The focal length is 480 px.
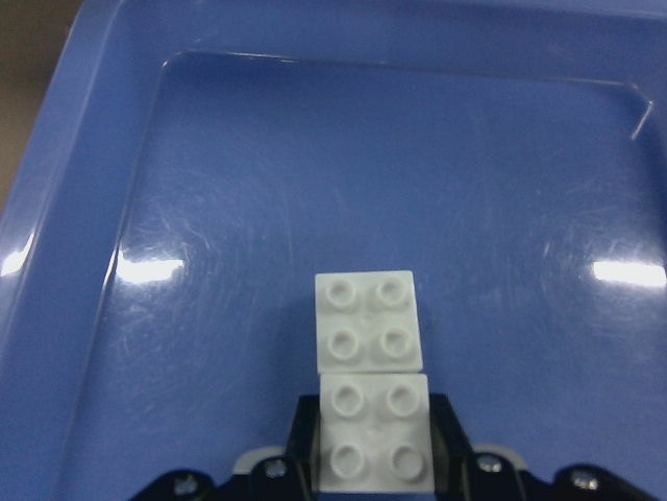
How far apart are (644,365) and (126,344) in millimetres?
178

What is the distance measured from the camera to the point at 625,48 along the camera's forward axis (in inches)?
8.06

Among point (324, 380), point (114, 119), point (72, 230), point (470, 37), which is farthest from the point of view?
point (470, 37)

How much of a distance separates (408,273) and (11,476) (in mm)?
129

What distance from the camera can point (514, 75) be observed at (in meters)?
0.216

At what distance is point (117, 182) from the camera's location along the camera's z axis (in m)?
0.184

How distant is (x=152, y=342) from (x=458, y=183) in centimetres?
12.9

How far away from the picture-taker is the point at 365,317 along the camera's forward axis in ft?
0.484

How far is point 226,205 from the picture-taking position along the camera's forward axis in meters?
0.187

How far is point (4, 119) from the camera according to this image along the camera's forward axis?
0.200 m

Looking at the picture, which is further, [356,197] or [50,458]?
[356,197]

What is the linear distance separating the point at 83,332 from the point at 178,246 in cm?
4.3

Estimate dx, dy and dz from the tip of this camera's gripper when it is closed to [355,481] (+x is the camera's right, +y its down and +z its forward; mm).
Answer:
(-6, 4, -31)

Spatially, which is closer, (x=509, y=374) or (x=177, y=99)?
(x=509, y=374)

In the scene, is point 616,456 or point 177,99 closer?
point 616,456

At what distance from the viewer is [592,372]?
0.165m

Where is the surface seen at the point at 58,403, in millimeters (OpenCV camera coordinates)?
(-87, 48, 152)

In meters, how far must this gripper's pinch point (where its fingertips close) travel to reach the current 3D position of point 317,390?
0.021

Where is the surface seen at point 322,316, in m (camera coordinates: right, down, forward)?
(-0.004, 0.020, 0.148)

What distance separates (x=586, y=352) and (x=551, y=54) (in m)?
0.127

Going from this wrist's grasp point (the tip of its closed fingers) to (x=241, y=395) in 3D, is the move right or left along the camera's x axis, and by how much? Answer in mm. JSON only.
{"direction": "left", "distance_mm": 43}

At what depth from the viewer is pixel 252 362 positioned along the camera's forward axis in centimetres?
16.3

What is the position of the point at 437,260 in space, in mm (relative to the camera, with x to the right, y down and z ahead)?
(38, 4, 180)

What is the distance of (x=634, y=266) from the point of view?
18.2 cm

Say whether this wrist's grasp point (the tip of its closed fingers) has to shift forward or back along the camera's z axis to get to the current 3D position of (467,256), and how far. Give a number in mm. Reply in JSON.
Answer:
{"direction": "forward", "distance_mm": 21}

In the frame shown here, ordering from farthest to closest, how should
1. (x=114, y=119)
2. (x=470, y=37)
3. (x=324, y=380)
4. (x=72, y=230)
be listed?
(x=470, y=37), (x=114, y=119), (x=72, y=230), (x=324, y=380)

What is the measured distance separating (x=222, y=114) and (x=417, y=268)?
0.104 metres
